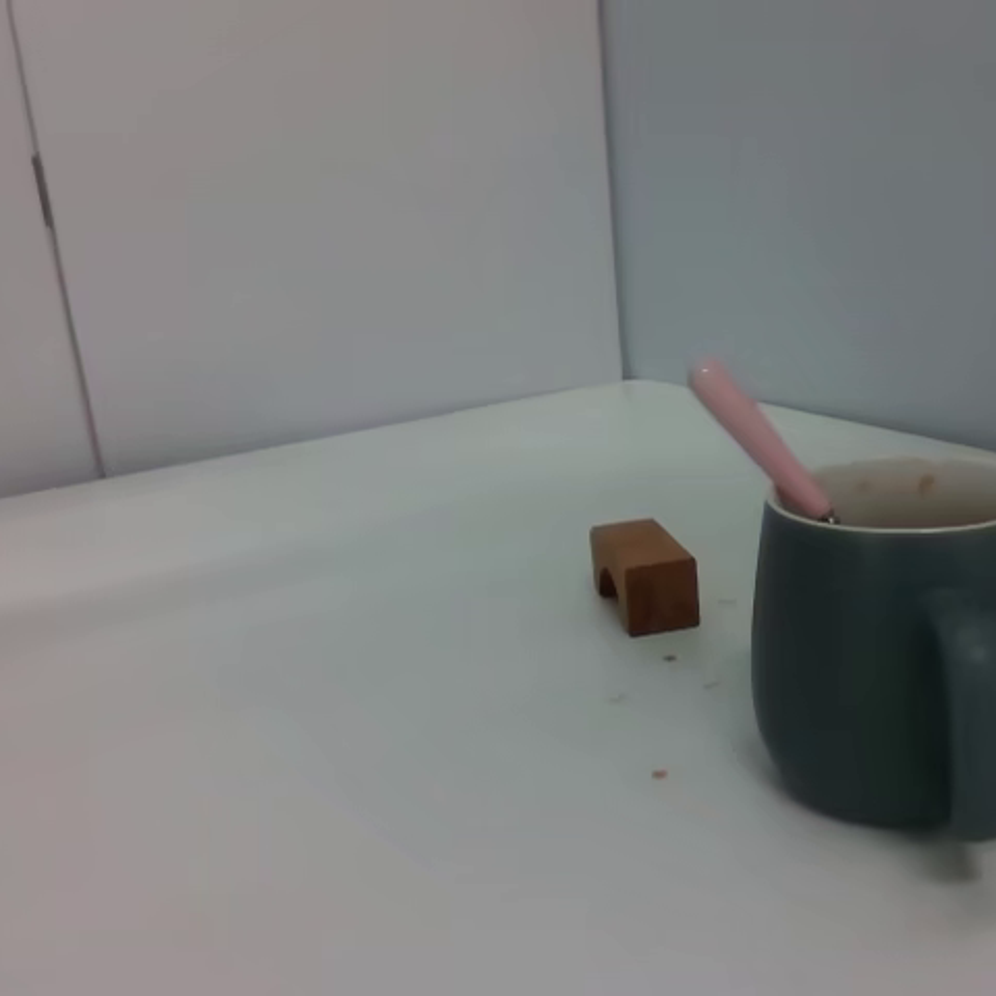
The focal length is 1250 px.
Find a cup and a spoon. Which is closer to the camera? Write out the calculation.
Cup: at (909, 638), depth ≈ 31.4 cm
Spoon: at (754, 436), depth ≈ 36.2 cm
Depths: 31.4 < 36.2
Answer: cup
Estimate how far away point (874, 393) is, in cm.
79.5
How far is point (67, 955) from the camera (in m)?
0.323
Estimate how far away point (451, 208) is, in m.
0.933
